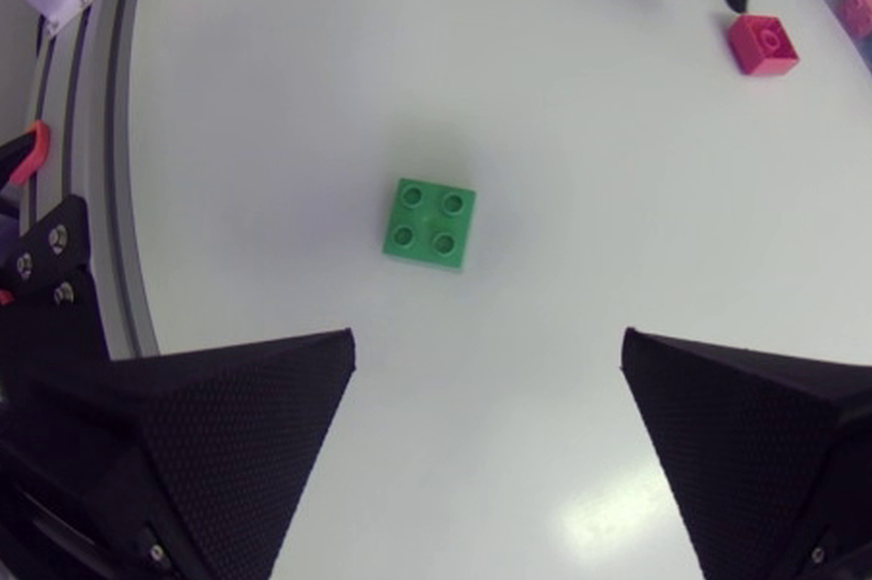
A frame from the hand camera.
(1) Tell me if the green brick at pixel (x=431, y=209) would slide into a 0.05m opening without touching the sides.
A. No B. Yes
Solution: B
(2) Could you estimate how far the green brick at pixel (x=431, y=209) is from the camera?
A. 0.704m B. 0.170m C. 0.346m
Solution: B
